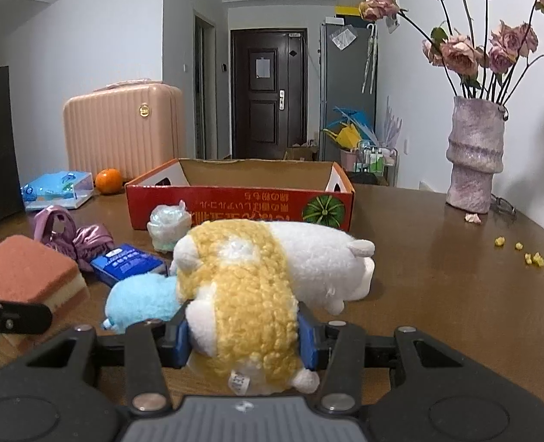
- Between point (246, 203) and point (136, 155), what's closest to the camera?
A: point (136, 155)
B: point (246, 203)
- B
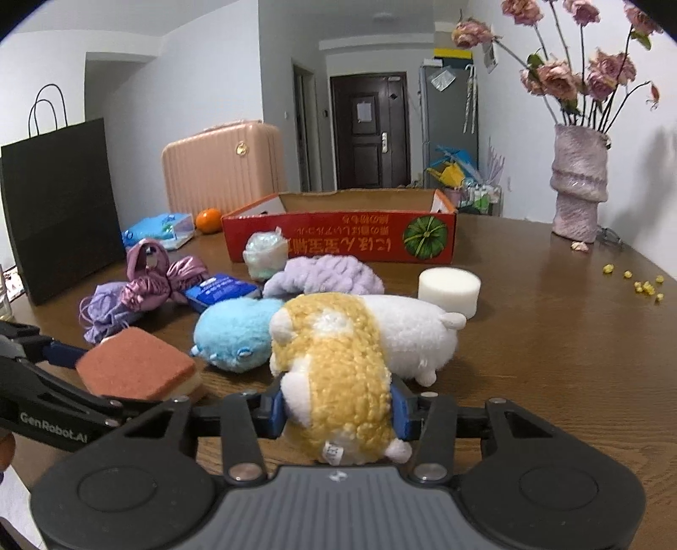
- Between point (463, 311) and point (235, 319), what's closest to the camera?
A: point (463, 311)
B: point (235, 319)
- B
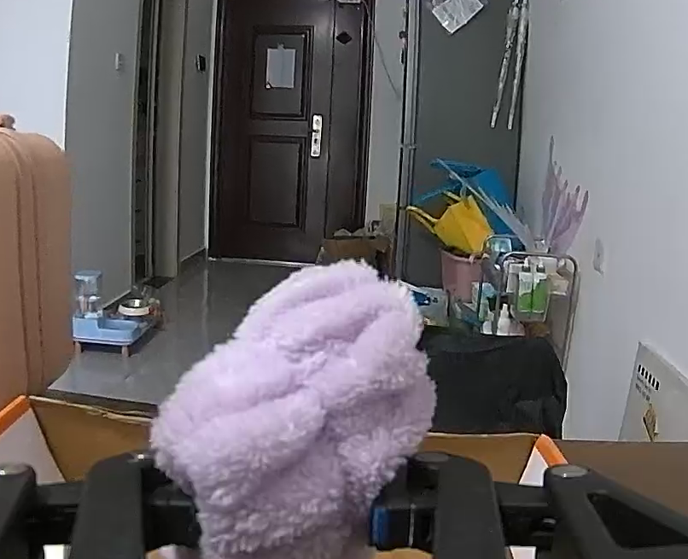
- Between point (466, 297) and point (137, 540), what's closest to the camera?
A: point (466, 297)
B: point (137, 540)
- B
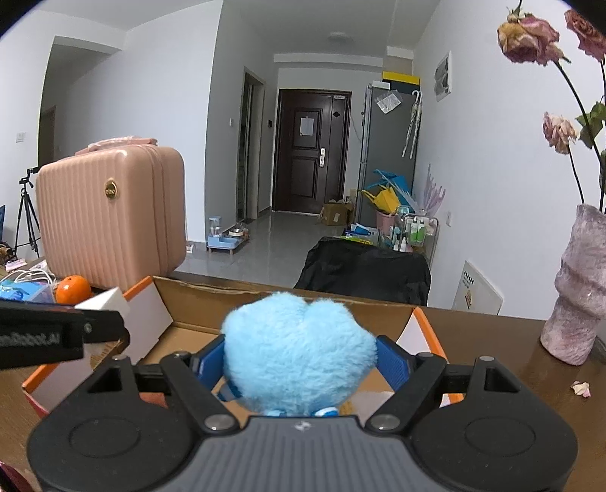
- Between point (378, 267) and point (269, 126), what's closest to the camera?
A: point (378, 267)
B: point (269, 126)
- A
